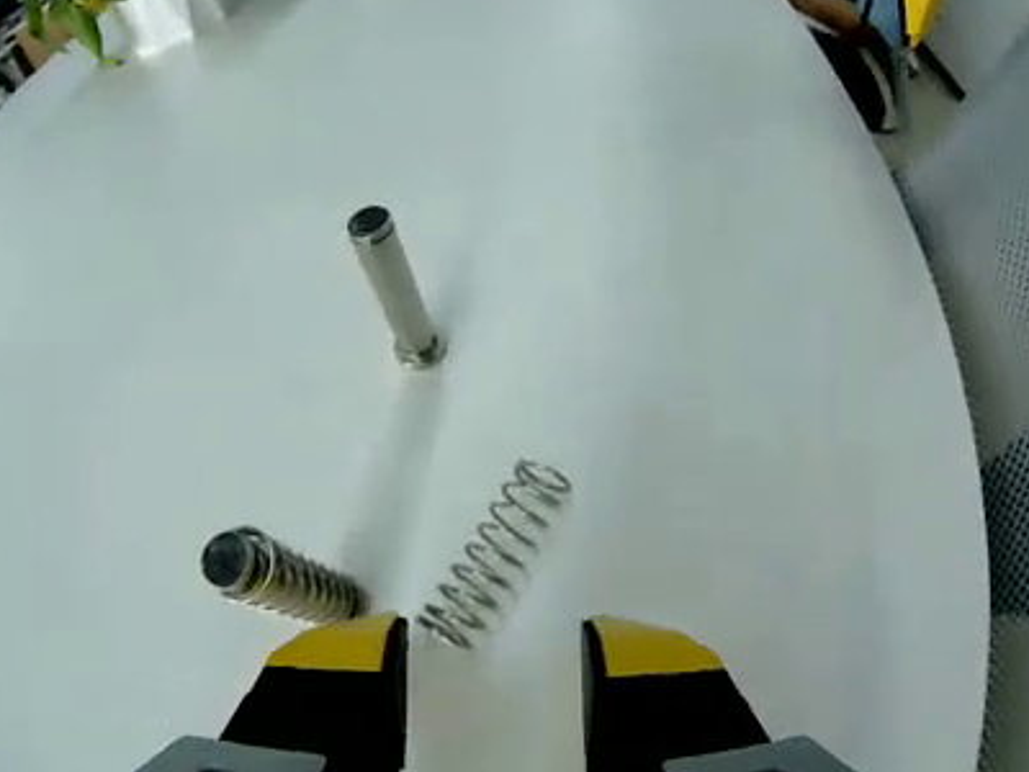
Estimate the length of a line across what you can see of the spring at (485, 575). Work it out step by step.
Physical span: about 5.5 cm
Opposite edges: (444, 640), (554, 468)
Apparent span = sqrt((554 - 444)^2 + (640 - 468)^2) = 204 px
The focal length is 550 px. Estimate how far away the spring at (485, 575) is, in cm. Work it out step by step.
Distance from the camera = focal length * physical span / apparent span = 550 * 5.5 / 204 = 14.8 cm
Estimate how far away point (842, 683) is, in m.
0.11
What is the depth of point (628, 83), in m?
0.24
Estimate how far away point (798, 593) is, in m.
0.12
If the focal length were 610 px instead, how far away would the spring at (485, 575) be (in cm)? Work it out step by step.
Distance from the camera = focal length * physical span / apparent span = 610 * 5.5 / 204 = 16.4 cm
